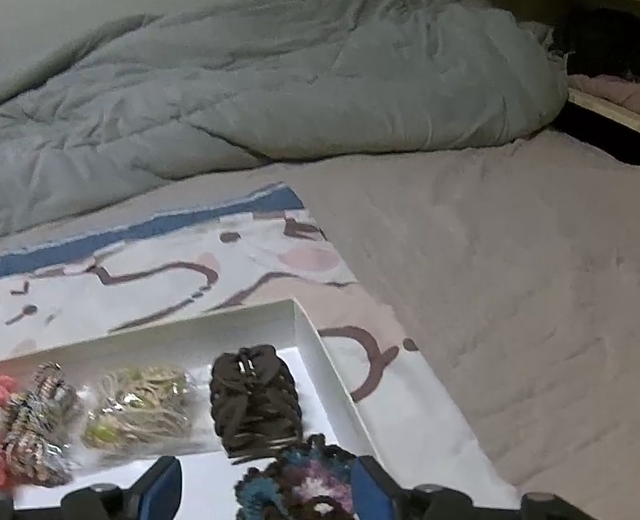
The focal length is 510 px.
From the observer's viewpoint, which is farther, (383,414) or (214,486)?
(383,414)

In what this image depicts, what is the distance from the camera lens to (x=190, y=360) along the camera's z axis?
1.333 feet

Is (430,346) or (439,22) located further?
(439,22)

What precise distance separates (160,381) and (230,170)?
52.5cm

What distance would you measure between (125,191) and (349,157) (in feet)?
1.212

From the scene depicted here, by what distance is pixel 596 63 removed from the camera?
101.1 cm

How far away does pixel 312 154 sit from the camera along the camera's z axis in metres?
0.846

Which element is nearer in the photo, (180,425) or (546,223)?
(180,425)

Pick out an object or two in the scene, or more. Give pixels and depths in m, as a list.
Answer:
- patterned sheet (138, 283): 0.519 m
- bed (566, 303): 0.504 m

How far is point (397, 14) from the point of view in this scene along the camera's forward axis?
1.067 meters

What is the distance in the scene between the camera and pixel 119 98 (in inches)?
30.86

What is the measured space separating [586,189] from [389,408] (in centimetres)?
60.8

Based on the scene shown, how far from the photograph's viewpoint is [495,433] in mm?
366

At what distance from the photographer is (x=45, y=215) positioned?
0.696 metres

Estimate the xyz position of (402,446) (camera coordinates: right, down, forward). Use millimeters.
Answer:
(58, 125, 325)

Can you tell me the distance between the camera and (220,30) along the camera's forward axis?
0.981 metres

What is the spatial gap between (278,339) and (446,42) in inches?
32.25

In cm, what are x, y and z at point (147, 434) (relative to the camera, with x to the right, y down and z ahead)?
(-12.0, 12.0, 32.3)
